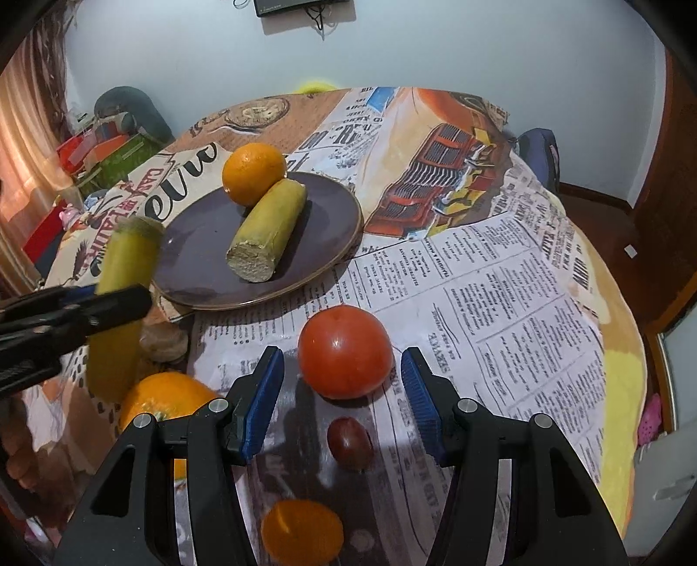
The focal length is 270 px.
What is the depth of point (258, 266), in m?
0.179
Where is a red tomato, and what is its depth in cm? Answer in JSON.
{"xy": [344, 350], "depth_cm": 11.7}
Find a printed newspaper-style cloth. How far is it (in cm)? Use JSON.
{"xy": [473, 266], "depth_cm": 17.7}
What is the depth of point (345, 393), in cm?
12.1
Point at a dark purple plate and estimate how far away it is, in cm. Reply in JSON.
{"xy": [194, 276], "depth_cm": 20.0}
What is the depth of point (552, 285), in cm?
15.7
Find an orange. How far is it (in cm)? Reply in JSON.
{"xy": [255, 167], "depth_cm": 21.8}
